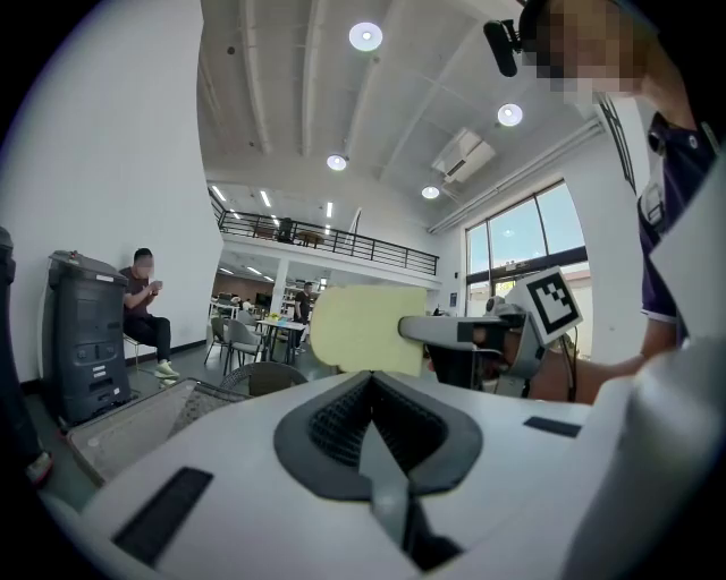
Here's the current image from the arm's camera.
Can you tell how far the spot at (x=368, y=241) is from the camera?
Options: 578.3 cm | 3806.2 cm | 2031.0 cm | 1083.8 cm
578.3 cm
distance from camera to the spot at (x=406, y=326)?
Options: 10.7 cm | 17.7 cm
17.7 cm
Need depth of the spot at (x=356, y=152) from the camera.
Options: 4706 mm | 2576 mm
4706 mm
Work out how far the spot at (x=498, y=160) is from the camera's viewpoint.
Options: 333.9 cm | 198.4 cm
333.9 cm
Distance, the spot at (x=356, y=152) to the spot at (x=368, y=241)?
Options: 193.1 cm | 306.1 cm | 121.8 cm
306.1 cm
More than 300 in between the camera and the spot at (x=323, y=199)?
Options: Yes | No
No
